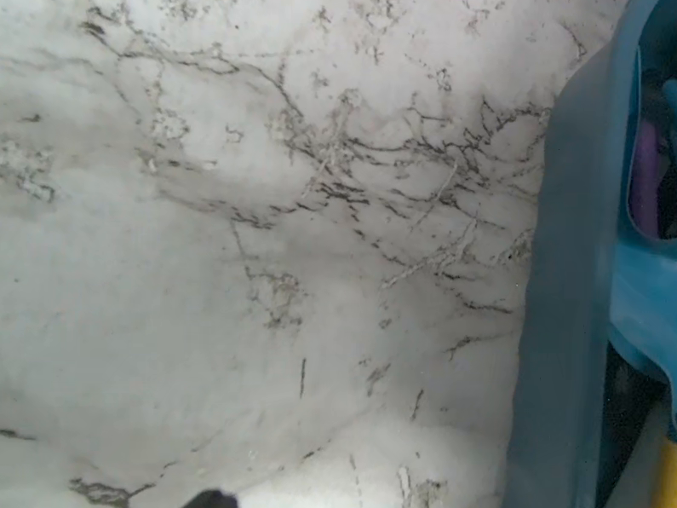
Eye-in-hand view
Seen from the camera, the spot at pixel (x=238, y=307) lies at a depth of 173 mm.
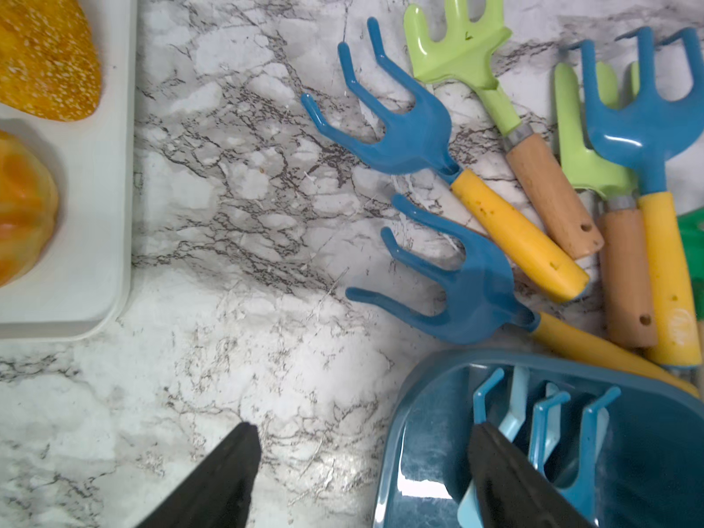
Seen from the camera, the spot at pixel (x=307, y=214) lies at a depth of 207 mm.
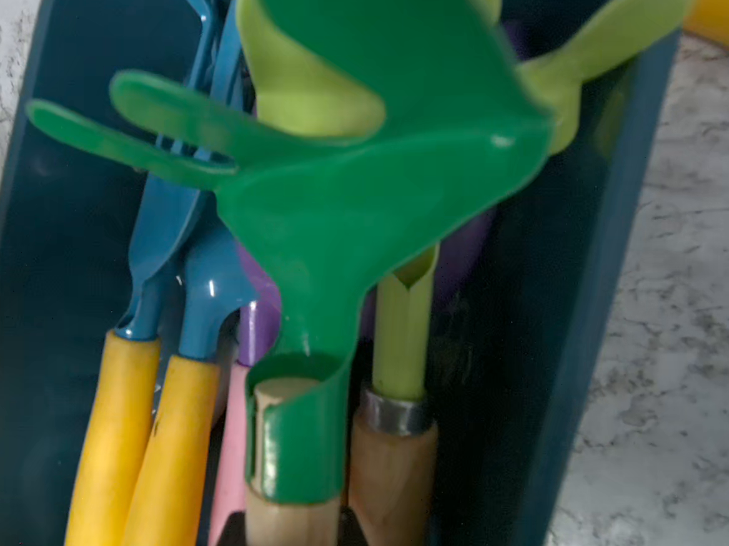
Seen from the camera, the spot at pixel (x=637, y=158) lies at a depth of 88 mm.
